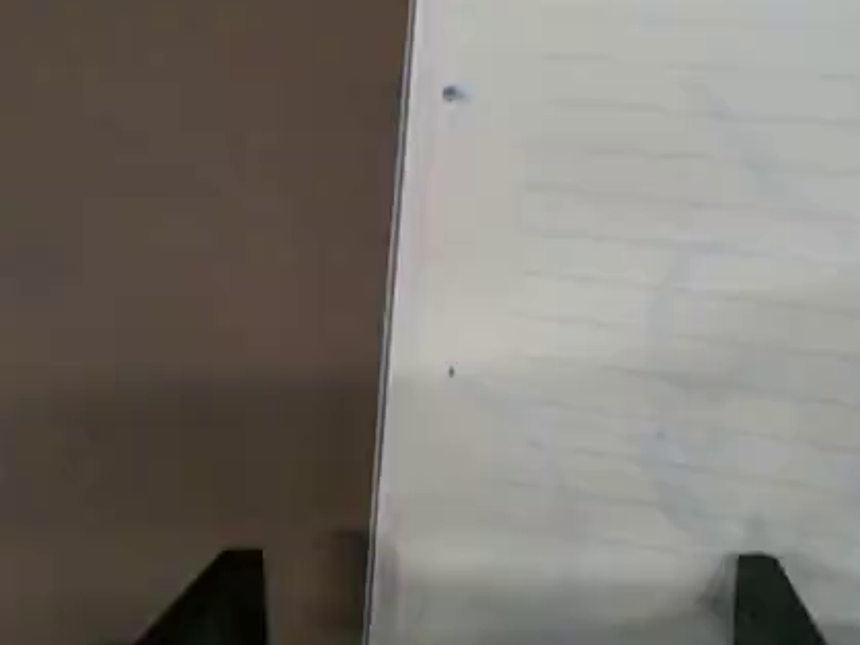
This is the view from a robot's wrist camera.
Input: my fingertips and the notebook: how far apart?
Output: 3 inches
